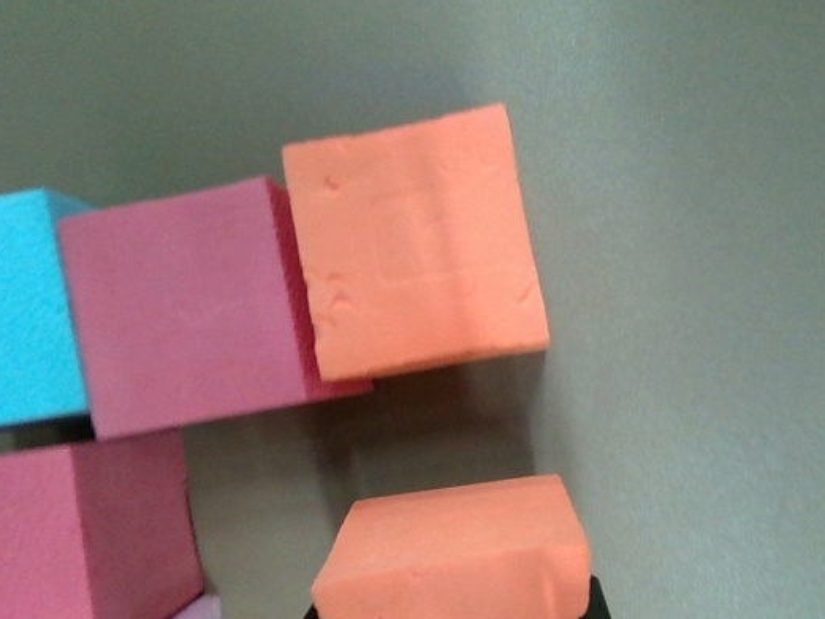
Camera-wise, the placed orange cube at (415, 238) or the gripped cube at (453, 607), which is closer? The gripped cube
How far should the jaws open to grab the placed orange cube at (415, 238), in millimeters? 57 mm
